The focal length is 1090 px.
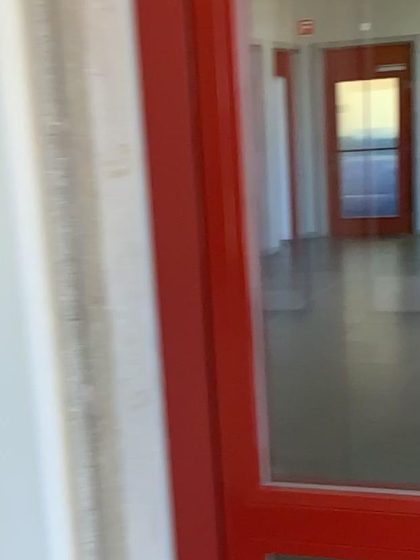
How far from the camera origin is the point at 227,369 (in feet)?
4.72

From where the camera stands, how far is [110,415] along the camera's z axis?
1.42m

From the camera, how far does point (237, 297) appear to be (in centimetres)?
142

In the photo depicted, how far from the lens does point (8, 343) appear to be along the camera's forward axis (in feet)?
4.44

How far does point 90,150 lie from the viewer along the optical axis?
1.39m

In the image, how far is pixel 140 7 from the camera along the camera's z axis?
139 centimetres

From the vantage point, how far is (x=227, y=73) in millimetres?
1348

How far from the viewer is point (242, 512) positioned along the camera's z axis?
1452 mm

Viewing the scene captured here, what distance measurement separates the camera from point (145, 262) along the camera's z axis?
1.41 meters
